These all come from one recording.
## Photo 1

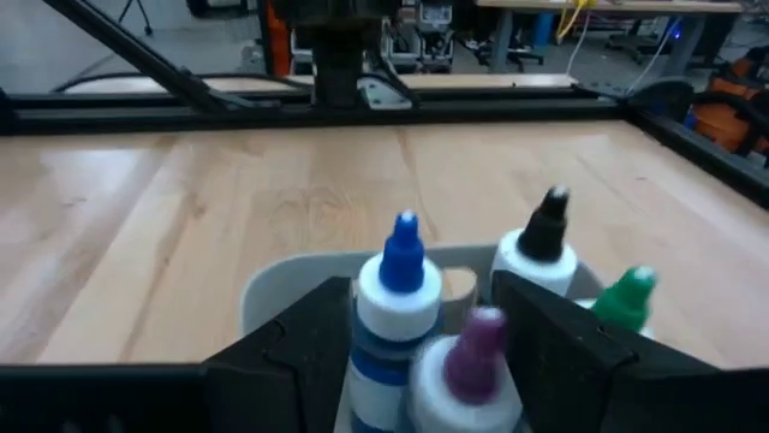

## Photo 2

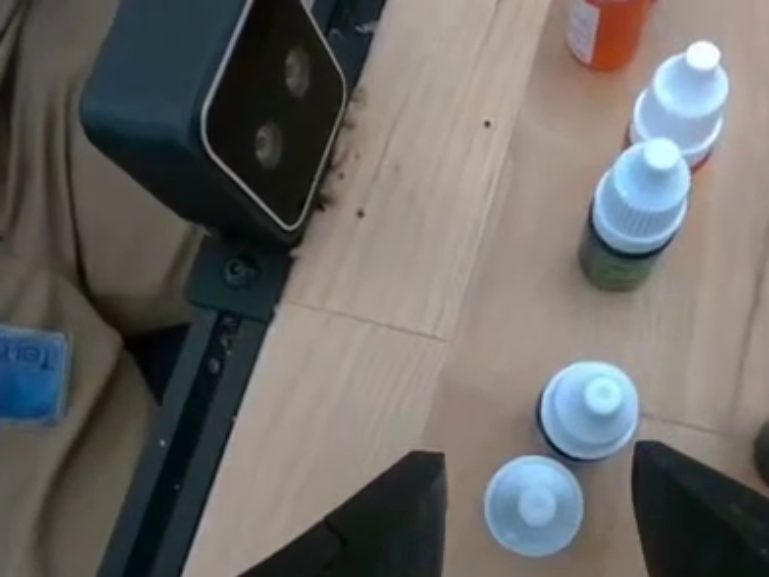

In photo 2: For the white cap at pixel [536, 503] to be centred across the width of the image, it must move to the left.
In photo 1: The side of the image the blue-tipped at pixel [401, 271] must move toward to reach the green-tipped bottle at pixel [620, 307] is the right.
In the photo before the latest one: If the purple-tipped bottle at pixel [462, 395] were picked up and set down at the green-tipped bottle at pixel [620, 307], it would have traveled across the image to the right.
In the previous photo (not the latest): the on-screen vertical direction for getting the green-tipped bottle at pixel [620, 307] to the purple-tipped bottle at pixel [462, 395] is down
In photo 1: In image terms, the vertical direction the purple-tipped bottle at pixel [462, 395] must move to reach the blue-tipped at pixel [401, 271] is up.
